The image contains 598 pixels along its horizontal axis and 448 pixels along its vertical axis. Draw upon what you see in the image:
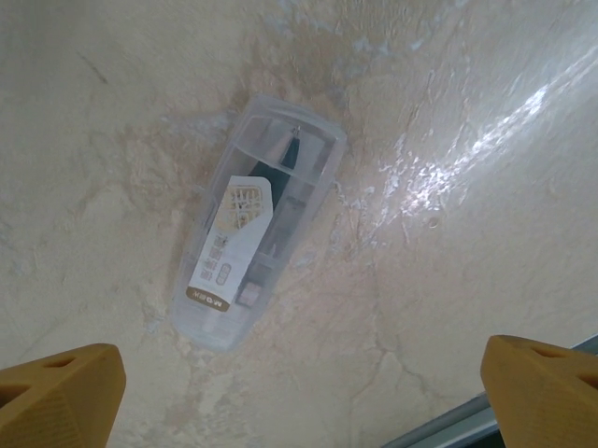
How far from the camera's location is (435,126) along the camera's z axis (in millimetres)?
148

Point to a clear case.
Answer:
[257,232]

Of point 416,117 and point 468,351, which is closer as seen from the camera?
point 416,117

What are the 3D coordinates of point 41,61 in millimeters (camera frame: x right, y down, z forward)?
(-105, -67, 149)

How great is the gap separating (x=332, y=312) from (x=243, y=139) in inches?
4.12

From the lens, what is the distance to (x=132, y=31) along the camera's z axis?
0.14 metres

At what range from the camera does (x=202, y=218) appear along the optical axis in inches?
6.29

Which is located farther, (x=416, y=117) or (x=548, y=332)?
(x=548, y=332)

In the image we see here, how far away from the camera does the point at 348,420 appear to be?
23.5 cm

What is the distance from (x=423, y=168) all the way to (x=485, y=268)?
6.2cm

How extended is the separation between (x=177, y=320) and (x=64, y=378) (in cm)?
11.3

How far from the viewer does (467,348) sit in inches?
7.87

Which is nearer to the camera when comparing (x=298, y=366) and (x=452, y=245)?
(x=452, y=245)

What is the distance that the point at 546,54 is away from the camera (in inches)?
5.25

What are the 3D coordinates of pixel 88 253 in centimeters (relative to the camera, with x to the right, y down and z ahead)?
(-11.0, 1.7, 19.1)

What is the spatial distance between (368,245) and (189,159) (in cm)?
9.3

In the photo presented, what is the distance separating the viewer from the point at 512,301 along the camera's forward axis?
183 mm

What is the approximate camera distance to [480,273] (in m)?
0.18
